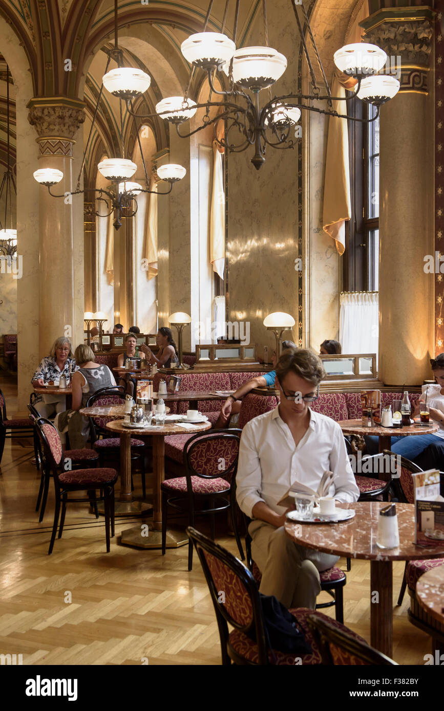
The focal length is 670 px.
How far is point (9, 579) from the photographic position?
4.11 m

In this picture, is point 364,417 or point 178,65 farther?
point 178,65

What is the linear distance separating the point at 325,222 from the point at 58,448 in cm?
491

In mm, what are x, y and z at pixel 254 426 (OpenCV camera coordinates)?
(146, 319, 3000)

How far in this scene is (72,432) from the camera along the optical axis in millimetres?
6395

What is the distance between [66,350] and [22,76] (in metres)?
4.75

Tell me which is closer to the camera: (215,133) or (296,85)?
(296,85)

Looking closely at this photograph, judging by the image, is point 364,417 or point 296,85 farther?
point 296,85

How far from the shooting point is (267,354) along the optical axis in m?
9.52

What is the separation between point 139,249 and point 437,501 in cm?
1490

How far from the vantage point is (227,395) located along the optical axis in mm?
6938

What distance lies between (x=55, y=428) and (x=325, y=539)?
2852 mm

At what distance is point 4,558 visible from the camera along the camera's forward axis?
4.47 meters

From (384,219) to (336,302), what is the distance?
205 cm

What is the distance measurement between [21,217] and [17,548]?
6336 mm

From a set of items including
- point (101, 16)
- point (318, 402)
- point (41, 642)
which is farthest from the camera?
point (101, 16)

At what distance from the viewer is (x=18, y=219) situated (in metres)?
9.83

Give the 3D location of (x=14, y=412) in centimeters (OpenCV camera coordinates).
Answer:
(-381, 105, 1233)

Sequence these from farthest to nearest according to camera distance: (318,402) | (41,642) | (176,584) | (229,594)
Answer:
(318,402)
(176,584)
(41,642)
(229,594)

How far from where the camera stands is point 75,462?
5.43m

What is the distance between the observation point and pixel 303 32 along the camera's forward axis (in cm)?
512

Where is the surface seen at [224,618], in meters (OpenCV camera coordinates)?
(0.01, 0.91, 2.31)

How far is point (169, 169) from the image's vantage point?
27.2 ft
